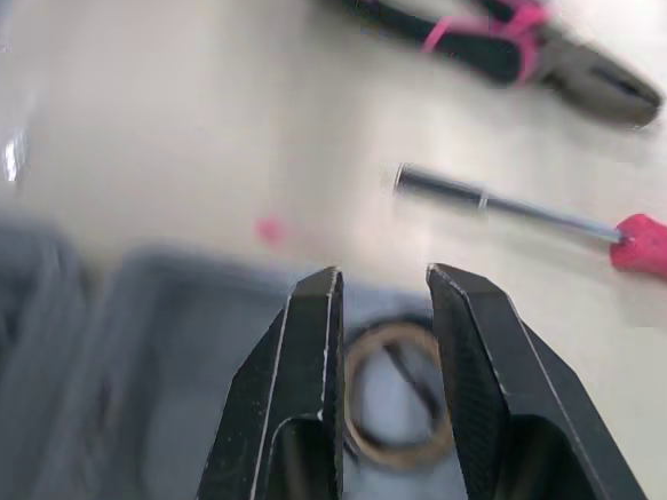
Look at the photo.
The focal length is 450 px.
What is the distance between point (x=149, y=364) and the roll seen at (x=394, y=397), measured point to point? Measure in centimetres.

7.5

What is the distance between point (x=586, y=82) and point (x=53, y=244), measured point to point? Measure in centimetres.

20.2

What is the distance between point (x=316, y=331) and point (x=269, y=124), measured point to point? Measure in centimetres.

12.8

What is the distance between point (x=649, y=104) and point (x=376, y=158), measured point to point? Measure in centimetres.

11.3

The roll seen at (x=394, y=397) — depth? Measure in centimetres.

13.9

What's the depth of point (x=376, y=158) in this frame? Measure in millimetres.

179

